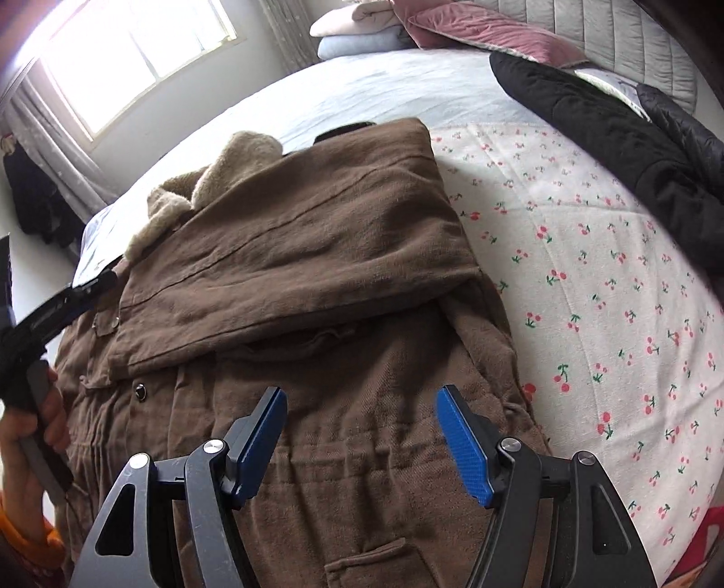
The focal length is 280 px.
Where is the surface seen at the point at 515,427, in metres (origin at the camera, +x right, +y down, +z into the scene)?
(0.069, 0.049, 0.105)

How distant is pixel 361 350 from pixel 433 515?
9.8cm

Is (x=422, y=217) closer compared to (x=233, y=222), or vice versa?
(x=422, y=217)

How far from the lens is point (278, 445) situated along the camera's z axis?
0.468 feet

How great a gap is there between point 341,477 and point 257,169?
0.939 ft

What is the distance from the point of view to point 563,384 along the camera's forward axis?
0.426 ft

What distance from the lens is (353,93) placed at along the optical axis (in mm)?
478

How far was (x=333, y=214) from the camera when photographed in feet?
0.640

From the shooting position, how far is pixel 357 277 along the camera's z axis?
15.5cm

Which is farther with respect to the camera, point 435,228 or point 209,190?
point 209,190

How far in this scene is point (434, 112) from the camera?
1.085 ft

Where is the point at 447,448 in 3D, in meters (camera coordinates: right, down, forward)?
(0.039, 0.061, 0.115)

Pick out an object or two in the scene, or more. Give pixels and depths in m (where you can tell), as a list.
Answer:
- folded sleeve (289, 272): 0.192 m
- bed (610, 289)

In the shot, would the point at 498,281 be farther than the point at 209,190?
No

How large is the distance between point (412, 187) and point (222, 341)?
0.165m

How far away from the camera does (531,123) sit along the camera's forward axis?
0.878ft

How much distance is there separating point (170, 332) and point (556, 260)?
0.316 meters

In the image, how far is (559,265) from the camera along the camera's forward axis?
0.165 meters
